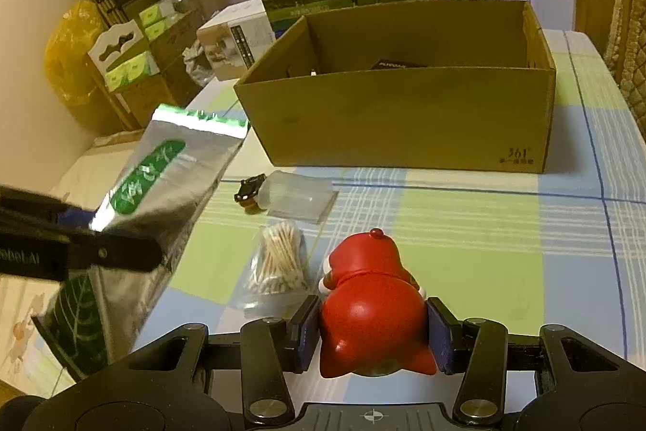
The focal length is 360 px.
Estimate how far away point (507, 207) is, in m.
0.346
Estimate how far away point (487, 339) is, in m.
0.085
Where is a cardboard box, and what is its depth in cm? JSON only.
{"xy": [475, 108], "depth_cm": 31.8}
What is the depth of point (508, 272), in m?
0.301
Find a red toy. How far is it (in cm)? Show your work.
Position in the image: (374, 310)
Opposite edges: (322, 304), (424, 300)
Apparent size = √((424 − 322)² + (304 − 300)²) = 102 px
Actual size ≈ 3.7 cm
Distance from the camera = focal length × actual size / apparent size = 360 × 3.7 / 102 = 13.1 cm
